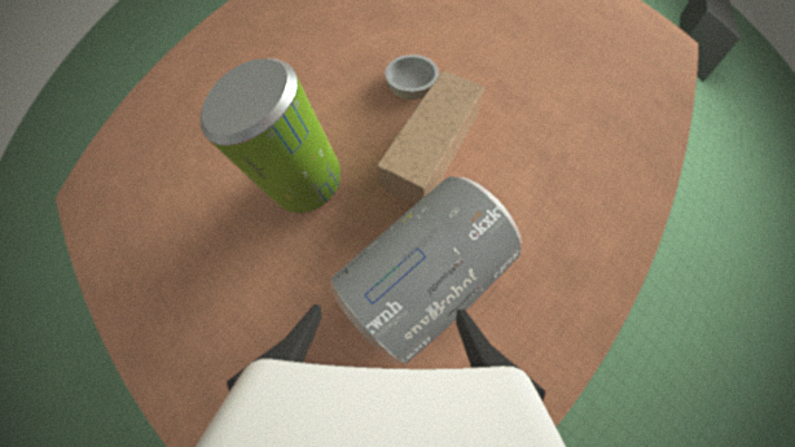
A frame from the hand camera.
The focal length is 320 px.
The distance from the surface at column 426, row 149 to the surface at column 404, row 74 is 0.124 meters.
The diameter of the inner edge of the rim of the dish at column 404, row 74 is 0.045 meters.
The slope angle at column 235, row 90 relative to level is 0°.
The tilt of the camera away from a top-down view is 18°.
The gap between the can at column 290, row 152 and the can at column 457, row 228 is 0.063 meters.
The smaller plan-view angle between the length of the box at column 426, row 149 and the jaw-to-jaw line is 61°.
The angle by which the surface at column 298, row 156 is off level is 90°.
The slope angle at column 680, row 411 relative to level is 0°.
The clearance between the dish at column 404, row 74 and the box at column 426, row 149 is 0.011 meters.
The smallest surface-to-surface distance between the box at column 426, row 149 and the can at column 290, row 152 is 0.037 meters.
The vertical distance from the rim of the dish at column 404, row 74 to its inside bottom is 0.012 meters.
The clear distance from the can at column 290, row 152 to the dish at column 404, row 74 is 0.086 meters.
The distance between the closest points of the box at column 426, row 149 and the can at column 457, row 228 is 0.004 meters.
